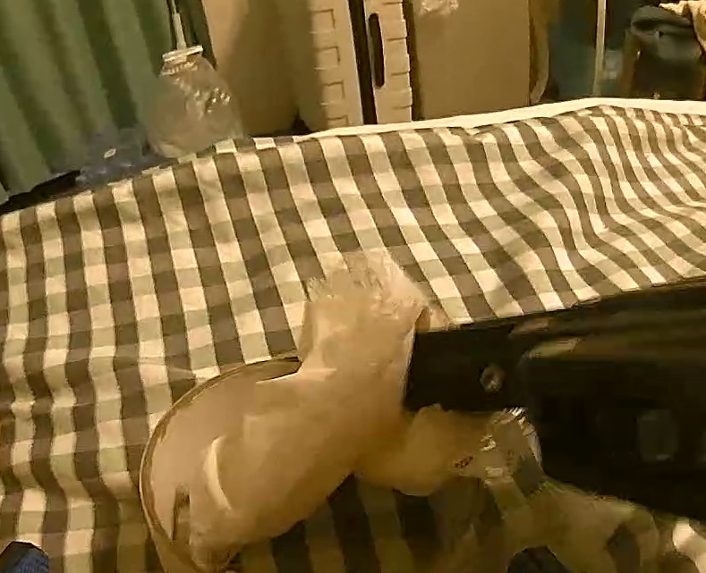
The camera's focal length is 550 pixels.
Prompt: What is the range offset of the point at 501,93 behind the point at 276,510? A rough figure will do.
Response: The point at 501,93 is more remote from the camera than the point at 276,510 by 144 centimeters.

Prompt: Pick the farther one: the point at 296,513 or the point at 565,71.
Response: Looking at the point at 296,513 and the point at 565,71, the one further back is the point at 565,71.

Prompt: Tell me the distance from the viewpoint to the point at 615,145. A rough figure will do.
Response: The point at 615,145 is at a depth of 27 centimeters.

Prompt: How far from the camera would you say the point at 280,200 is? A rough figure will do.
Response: Looking through the camera, the point at 280,200 is about 23 centimeters away.

